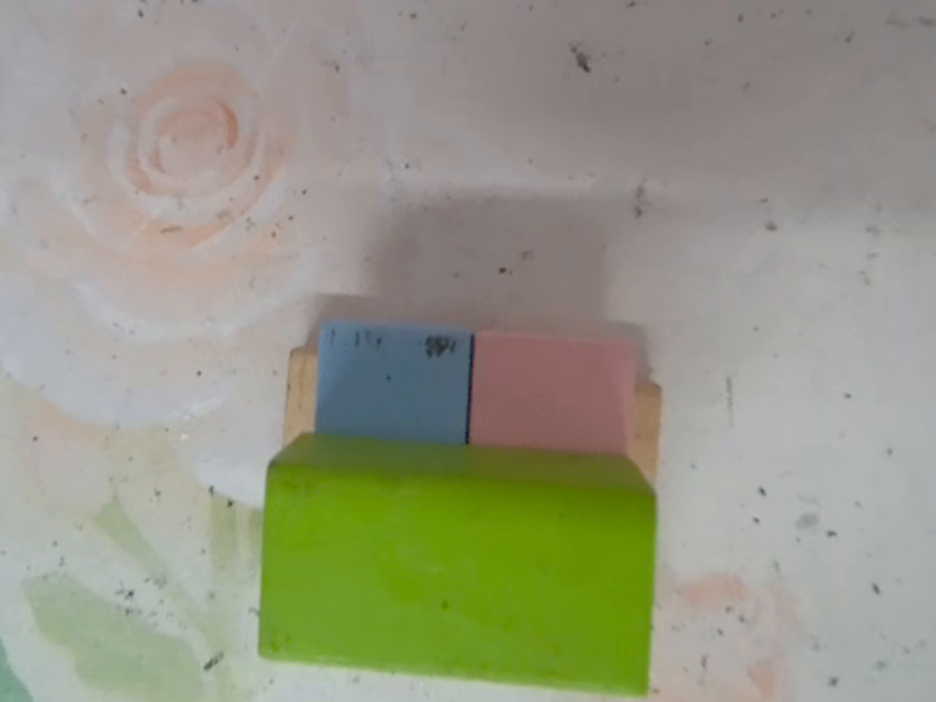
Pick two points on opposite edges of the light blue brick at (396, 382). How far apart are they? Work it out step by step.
Physical size ≈ 2.8 cm
Endpoints: (318, 377), (470, 387)
Size in the image = √((470 - 318)² + (387 - 377)²) = 152 px
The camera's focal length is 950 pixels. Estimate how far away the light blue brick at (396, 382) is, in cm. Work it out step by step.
Distance from the camera = focal length · physical size / size in the image = 950 · 2.8 / 152 = 17.5 cm
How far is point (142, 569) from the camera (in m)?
0.213
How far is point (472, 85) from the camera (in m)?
0.205
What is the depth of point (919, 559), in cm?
19.5
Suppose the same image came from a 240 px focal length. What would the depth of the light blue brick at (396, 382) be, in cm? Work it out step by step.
Distance from the camera = focal length · physical size / size in the image = 240 · 2.8 / 152 = 4.4 cm
